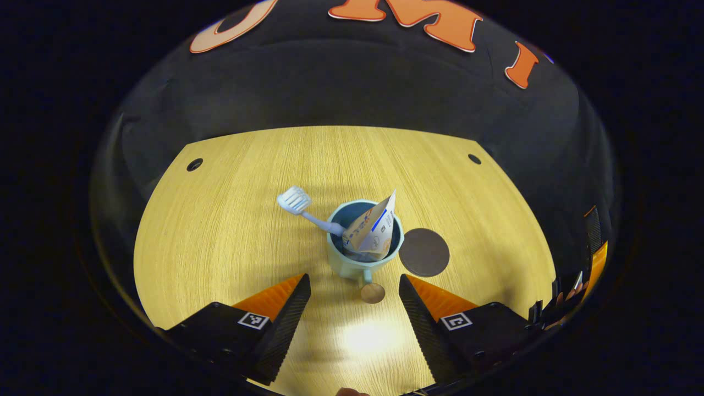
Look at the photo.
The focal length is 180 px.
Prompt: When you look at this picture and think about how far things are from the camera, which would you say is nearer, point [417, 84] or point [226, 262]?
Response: point [226, 262]

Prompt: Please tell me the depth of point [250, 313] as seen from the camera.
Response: 6.8 cm

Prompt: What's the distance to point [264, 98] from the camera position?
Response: 35.0 cm

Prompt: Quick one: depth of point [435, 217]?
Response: 33.2 cm

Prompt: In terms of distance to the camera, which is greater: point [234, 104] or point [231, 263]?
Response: point [234, 104]

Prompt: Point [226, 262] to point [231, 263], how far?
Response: 1.1 cm

